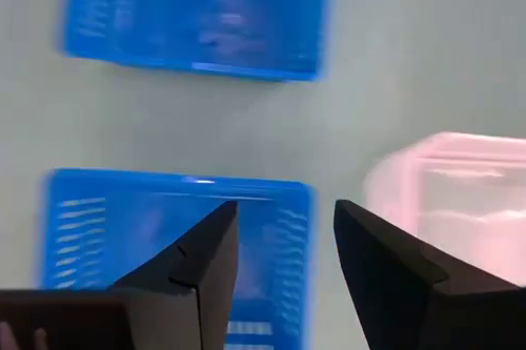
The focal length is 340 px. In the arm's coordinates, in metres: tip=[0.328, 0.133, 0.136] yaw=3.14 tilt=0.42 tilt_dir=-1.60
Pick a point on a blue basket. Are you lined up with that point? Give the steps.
Blue basket: pixel (121, 213)
Where the gripper would land: (276, 200)
Gap right in the picture ≈ -0.110 m
Gap up in the picture ≈ -0.009 m
Picture right, in the arm's axes = (cos(yaw), sin(yaw)) = (cos(3.14), sin(3.14)) = (-1.000, 0.002)
Picture up, in the arm's axes = (-sin(yaw), cos(yaw)) = (-0.002, -1.000)
Move = gap right × picture right + gap up × picture up = -0.110 × (-1.000, 0.002) + (-0.009) × (-0.002, -1.000) = (0.110, 0.009) m
Target = tip + move = (0.328, 0.133) + (0.110, 0.009) = (0.438, 0.142) m
Length of the move = √(0.110² + 0.009²) = 0.110 m
Lined up (within 0.02 m)? 0.110 ≥ 0.02, so no
